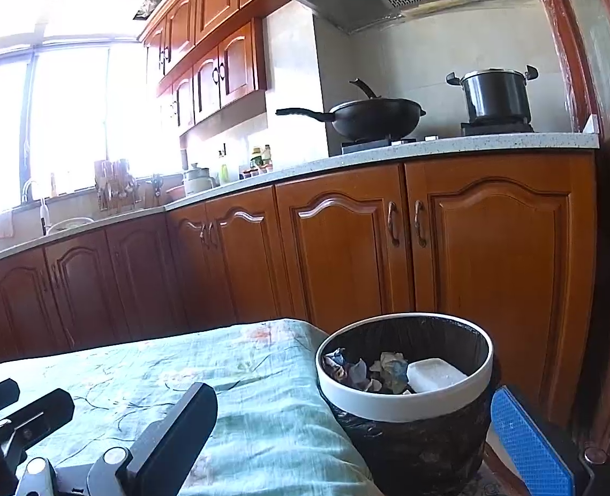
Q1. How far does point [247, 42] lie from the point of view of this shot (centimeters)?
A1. 149.0cm

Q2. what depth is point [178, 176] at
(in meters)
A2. 1.950m

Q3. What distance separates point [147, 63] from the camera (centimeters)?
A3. 203.1cm

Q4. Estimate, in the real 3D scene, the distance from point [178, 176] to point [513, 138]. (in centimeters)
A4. 187.7cm

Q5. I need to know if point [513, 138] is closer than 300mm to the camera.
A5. no

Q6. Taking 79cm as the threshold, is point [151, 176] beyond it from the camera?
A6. yes

